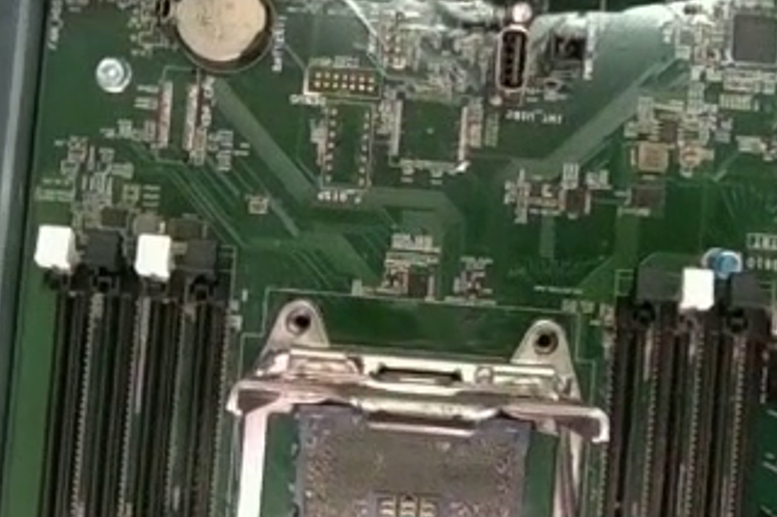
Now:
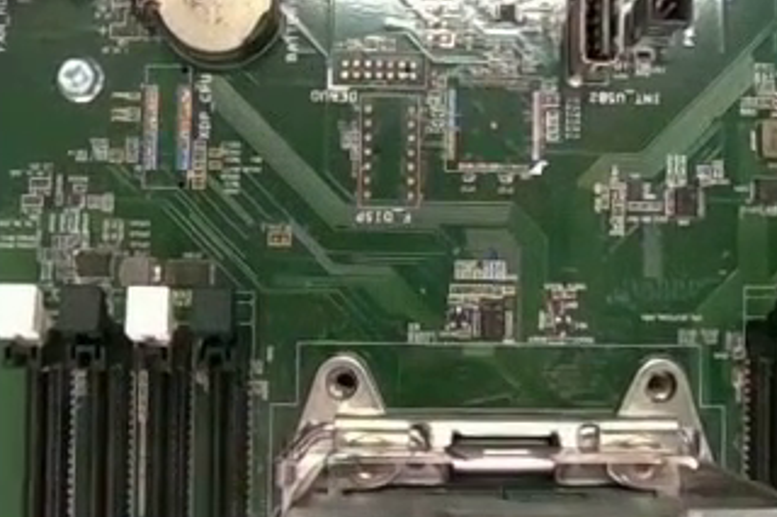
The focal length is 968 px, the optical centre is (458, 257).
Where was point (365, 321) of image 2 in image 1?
[320, 275]
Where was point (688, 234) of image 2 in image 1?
[575, 226]
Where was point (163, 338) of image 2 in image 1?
[163, 276]
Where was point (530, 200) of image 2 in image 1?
[454, 191]
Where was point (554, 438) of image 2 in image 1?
[457, 374]
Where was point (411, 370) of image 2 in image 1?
[352, 315]
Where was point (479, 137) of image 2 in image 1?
[418, 139]
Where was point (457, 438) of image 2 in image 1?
[383, 369]
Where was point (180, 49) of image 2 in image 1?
[192, 56]
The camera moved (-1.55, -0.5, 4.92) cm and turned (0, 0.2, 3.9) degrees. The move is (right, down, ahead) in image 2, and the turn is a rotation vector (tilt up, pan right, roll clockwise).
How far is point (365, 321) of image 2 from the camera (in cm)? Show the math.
Same point in image 1: (320, 275)
Lens distortion: small
Corrected for the turn = (320, 275) rotated by (0, -0.2, -3.9) degrees = (318, 284)
Parallax in x = 318 − 365 = -47 px
Pixels from centre = 318 − 458 = -140 px
Depth = (focal length × move right − pixels from centre × move ahead) / parallax = (968 × (-1.55) − (-140) × 4.92) / (-47) = (-1500.4 − (-688.8)) / (-47) = -811.6 / (-47) = 17.3 cm
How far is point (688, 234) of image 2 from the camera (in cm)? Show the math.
Same point in image 1: (575, 226)
Lens distortion: small
Corrected for the turn = (575, 226) rotated by (0, -0.2, -3.9) degrees = (569, 218)
Parallax in x = 569 − 688 = -119 px
Pixels from centre = 569 − 458 = 111 px
Depth = (focal length × move right − pixels from centre × move ahead) / parallax = (968 × (-1.55) − 111 × 4.92) / (-119) = (-1500.4 − 546.12) / (-119) = -2046.52 / (-119) = 17.2 cm
